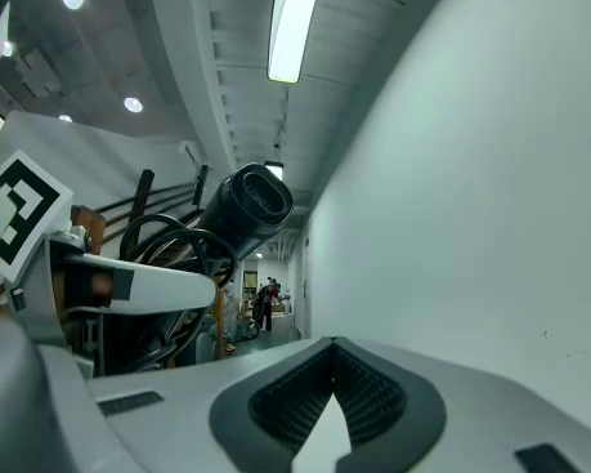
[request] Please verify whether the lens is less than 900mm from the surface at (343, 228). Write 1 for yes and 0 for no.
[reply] 0
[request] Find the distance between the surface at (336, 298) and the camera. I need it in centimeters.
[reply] 154.5cm or so.
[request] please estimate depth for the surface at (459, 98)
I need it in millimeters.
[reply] 409mm from the camera.
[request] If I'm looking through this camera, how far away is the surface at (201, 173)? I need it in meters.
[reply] Somewhere near 4.853m.
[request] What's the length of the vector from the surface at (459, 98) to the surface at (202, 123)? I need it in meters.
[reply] They're about 1.859m apart.
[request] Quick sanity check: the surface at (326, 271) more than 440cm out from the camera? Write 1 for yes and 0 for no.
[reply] 0
